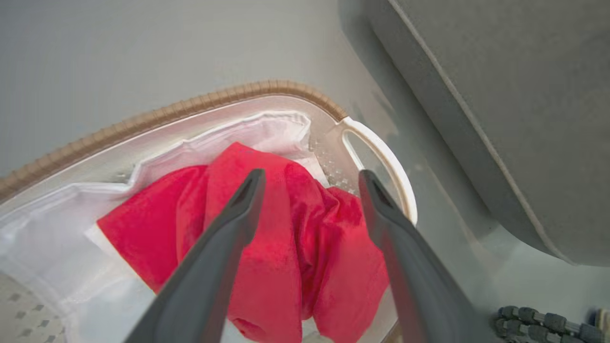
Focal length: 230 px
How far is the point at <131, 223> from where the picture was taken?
approximately 0.182m
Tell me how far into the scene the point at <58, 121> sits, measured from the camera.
approximately 0.266m
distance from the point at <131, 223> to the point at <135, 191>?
approximately 0.026m
